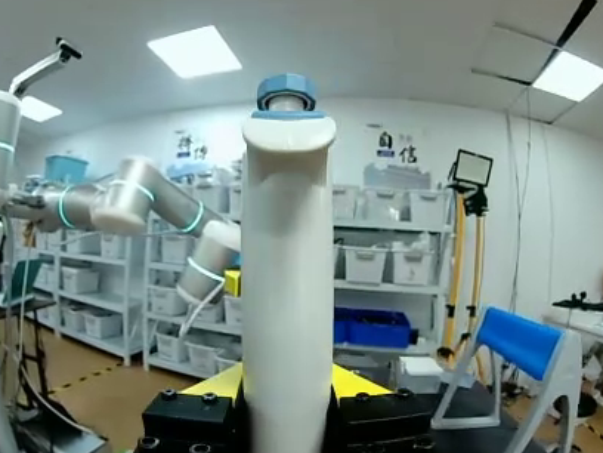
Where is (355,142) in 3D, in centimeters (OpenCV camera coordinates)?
(48.6, -75.6, 272.1)

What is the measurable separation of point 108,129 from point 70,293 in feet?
6.895

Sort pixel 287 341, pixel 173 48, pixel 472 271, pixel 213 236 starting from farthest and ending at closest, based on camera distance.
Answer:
pixel 472 271
pixel 173 48
pixel 213 236
pixel 287 341

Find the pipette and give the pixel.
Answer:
(285,336)

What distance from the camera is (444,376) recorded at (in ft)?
2.263

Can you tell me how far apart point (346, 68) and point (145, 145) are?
7.573 ft

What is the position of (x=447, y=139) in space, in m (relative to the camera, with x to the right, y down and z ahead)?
(1.337, -0.814, 2.579)

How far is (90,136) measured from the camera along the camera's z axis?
3386 millimetres

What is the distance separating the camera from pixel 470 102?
2.495m

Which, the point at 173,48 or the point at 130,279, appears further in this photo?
the point at 130,279

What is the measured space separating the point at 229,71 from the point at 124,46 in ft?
3.129

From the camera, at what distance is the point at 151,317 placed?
7.566ft

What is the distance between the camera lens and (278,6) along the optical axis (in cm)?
163.9

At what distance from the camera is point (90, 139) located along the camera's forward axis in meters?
3.376

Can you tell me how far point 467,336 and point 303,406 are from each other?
90.70 inches

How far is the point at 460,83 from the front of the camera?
223.6cm

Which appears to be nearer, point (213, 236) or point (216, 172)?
point (213, 236)

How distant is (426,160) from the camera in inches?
102.02
